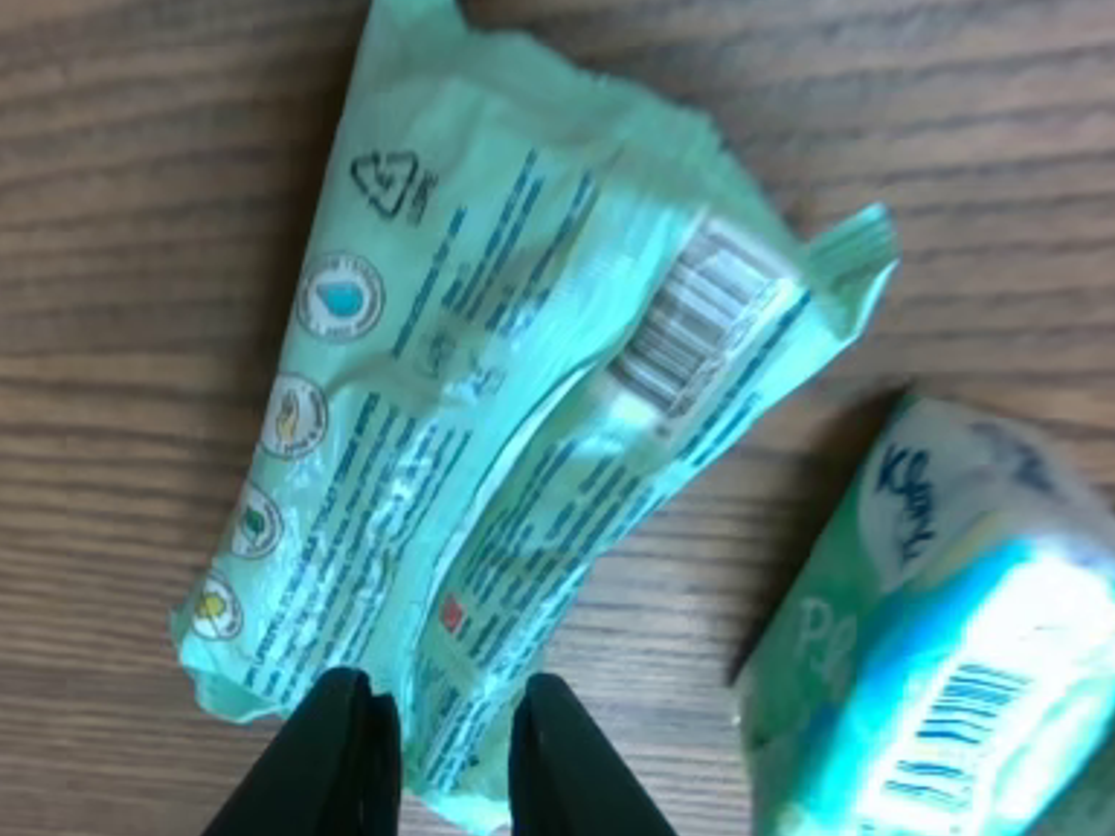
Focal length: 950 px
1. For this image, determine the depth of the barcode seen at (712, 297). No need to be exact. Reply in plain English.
It's about 0.12 m away.
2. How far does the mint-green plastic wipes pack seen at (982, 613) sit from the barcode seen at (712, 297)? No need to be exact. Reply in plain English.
About 0.05 m.
